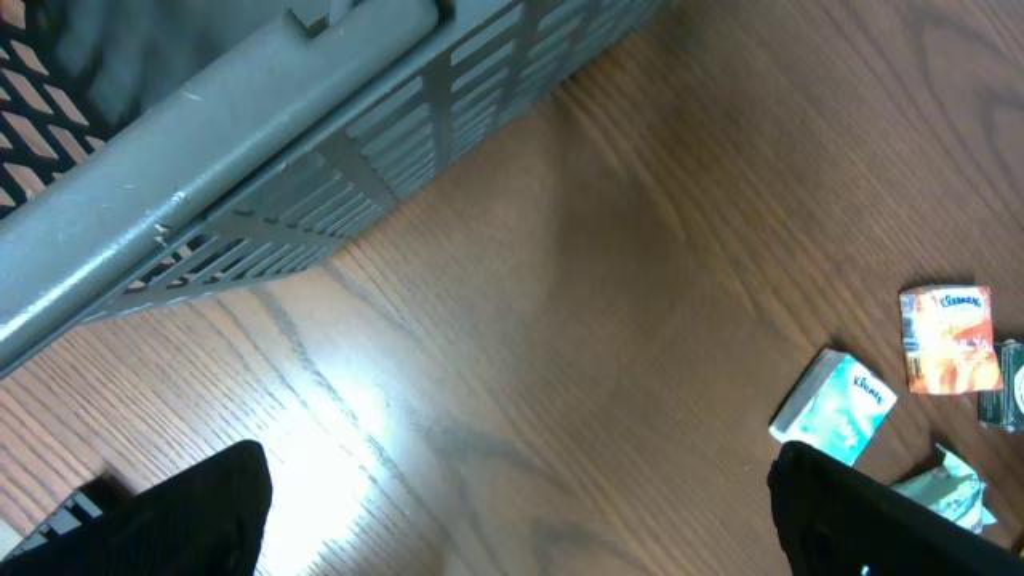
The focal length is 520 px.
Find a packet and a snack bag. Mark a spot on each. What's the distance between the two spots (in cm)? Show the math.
Packet: pixel (948, 488), depth ≈ 35.6 cm
Snack bag: pixel (948, 311), depth ≈ 35.3 cm
Gap in the image plane ≈ 12.3 cm
Depth gap = 35.6 − 35.3 = 0.3 cm
Straight-line distance = √(gap in the image plane² + depth gap²) = √(12.3² + 0.3²) = 12.3 cm
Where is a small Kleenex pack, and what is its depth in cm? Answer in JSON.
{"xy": [840, 400], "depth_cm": 34.7}
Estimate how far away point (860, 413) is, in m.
0.347
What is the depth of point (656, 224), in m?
0.368
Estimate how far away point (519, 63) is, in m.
0.201
